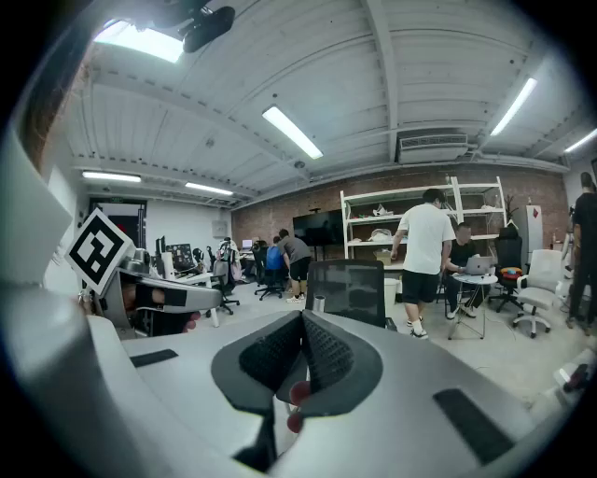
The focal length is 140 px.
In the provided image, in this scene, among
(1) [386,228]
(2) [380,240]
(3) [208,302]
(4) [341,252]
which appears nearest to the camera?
(3) [208,302]

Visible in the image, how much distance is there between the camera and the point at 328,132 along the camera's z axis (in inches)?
81.11

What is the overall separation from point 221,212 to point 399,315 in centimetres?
628.3

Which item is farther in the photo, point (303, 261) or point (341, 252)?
point (341, 252)

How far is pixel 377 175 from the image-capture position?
2804 millimetres

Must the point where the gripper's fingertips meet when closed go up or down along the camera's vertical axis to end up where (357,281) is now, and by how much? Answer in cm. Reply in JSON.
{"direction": "down", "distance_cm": 19.0}

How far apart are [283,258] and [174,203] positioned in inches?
171.16

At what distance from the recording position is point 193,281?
4.641ft

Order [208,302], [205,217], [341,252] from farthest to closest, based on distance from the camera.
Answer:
[205,217]
[341,252]
[208,302]

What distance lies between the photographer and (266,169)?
10.349 feet

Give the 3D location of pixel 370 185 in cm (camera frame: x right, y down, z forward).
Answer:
(154.0, -128.2, 288.5)

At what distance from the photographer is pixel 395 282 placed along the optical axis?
200.1 centimetres

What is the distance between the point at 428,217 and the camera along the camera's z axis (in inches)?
42.10

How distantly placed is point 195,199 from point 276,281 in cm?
409.8

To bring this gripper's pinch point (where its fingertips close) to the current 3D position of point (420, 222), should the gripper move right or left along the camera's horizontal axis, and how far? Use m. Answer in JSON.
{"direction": "right", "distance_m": 1.145}

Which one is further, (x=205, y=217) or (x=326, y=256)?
(x=205, y=217)

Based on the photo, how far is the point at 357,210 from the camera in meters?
3.03

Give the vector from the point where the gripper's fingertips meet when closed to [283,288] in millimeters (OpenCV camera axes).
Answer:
(-436, 997, 3018)

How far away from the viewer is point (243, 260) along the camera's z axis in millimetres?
4024

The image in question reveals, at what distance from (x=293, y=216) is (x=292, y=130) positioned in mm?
2446

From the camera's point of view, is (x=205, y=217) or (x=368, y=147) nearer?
(x=368, y=147)

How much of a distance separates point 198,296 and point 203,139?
9.656ft

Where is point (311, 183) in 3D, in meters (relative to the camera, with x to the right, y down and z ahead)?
(0.226, -1.547, 3.563)

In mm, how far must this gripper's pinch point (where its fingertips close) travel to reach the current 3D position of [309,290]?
852

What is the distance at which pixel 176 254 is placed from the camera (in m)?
1.40

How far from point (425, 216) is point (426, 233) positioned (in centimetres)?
17.1

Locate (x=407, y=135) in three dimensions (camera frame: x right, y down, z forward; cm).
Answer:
(180.5, -183.5, 175.7)
